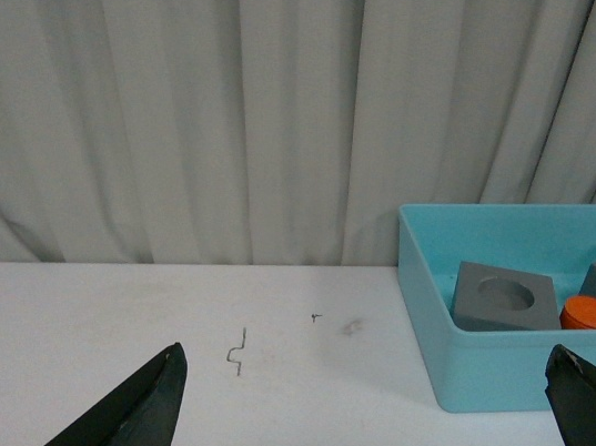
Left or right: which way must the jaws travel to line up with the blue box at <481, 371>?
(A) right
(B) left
A
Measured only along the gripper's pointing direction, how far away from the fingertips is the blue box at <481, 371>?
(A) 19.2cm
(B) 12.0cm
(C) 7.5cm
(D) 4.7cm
A
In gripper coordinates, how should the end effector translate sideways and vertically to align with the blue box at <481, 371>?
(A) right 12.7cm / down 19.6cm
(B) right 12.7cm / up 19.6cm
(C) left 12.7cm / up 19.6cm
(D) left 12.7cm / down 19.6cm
A
